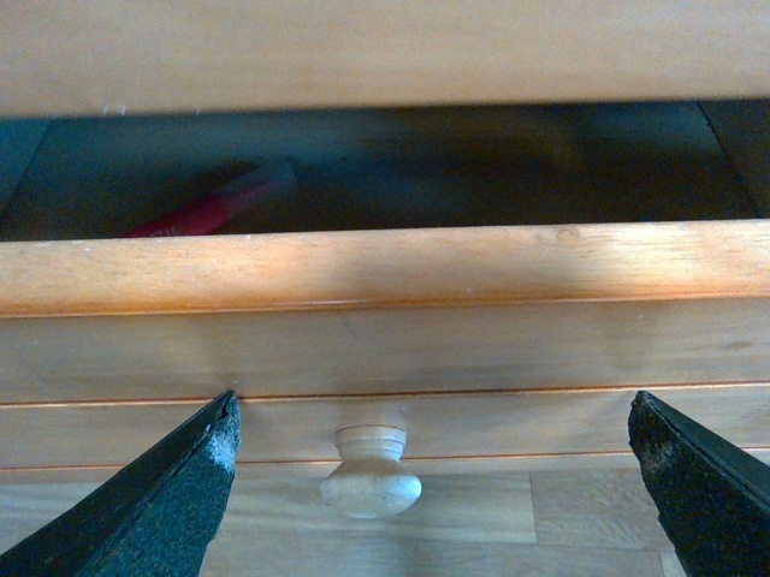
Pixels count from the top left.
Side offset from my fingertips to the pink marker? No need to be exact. The left/right gap between the gripper fingers and the pink marker measures 2 in to the left.
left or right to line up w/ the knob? From the hand's current position, the knob is to the left.
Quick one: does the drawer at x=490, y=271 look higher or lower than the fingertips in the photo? In the photo, the drawer at x=490, y=271 appears higher than the fingertips.
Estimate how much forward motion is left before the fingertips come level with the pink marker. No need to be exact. Along the tool axis, the pink marker sits beyond the tool tip by 5 in.
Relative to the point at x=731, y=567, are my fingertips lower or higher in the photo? In the photo, the fingertips appear higher than the point at x=731, y=567.
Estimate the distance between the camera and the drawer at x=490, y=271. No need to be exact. The estimated depth of the drawer at x=490, y=271 from the camera is 3 in.
